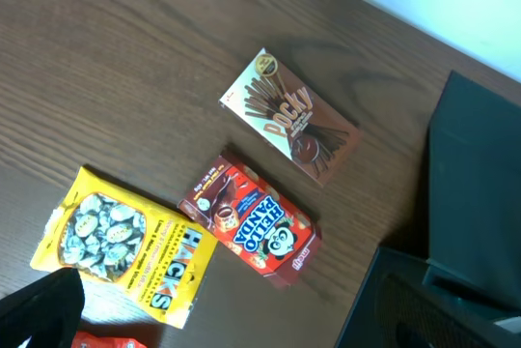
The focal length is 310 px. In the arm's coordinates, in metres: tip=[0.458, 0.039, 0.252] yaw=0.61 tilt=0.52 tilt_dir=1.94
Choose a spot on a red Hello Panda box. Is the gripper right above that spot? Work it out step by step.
Red Hello Panda box: pixel (248, 222)
Where the gripper would land: (196, 218)
Gap right in the picture ≈ 0.051 m
Gap up in the picture ≈ -0.004 m
Picture right, in the arm's axes = (cos(yaw), sin(yaw)) = (cos(0.61), sin(0.61)) = (0.820, 0.573)
Picture up, in the arm's axes = (-sin(yaw), cos(yaw)) = (-0.573, 0.820)
Move = gap right × picture right + gap up × picture up = 0.051 × (0.820, 0.573) + (-0.004) × (-0.573, 0.820) = (0.044, 0.026) m
Target = tip + move = (0.458, 0.039) + (0.044, 0.026) = (0.502, 0.065) m
Length of the move = √(0.044² + 0.026²) = 0.051 m
Lined up (within 0.02 m)? 0.051 ≥ 0.02, so no
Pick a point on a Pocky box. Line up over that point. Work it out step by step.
Pocky box: pixel (290, 115)
Where the gripper would land: (196, 218)
Gap right in the picture ≈ 0.100 m
Gap up in the picture ≈ 0.110 m
Picture right, in the arm's axes = (cos(yaw), sin(yaw)) = (cos(0.61), sin(0.61)) = (0.820, 0.573)
Picture up, in the arm's axes = (-sin(yaw), cos(yaw)) = (-0.573, 0.820)
Move = gap right × picture right + gap up × picture up = 0.100 × (0.820, 0.573) + 0.110 × (-0.573, 0.820) = (0.019, 0.147) m
Target = tip + move = (0.458, 0.039) + (0.019, 0.147) = (0.477, 0.186) m
Length of the move = √(0.019² + 0.147²) = 0.148 m
Lined up already (within 0.02 m)? 0.148 ≥ 0.02, so no
